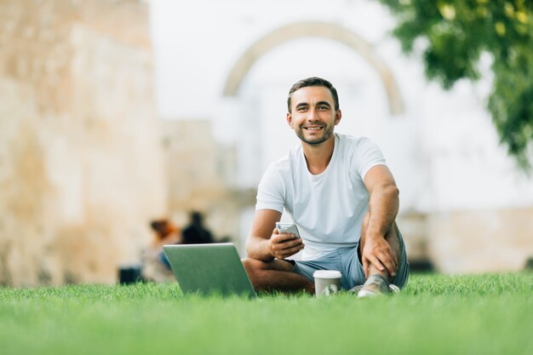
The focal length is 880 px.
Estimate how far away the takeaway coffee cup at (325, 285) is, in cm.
430.1
